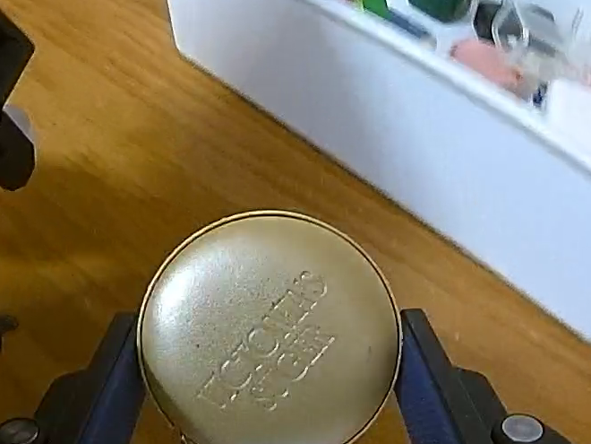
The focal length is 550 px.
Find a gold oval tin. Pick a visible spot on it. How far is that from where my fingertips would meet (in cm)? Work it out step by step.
Where the fingertips would meet: pixel (275, 332), depth ~ 12.9 cm
Gold oval tin: pixel (270, 333), depth ~ 10.0 cm
Ahead = object depth - fingertip depth = 10.0 - 12.9 = -2.9 cm
Right of the fingertips ~ -0.1 cm
Down from the fingertips ~ -0.8 cm
Straight-line distance = sqrt(ahead**2 + right**2 + down**2) = sqrt((-2.9)**2 + (-0.1)**2 + (-0.8)**2) = 3.0 cm
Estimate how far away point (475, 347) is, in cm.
20.2
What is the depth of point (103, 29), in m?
0.335
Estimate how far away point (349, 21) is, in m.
0.201
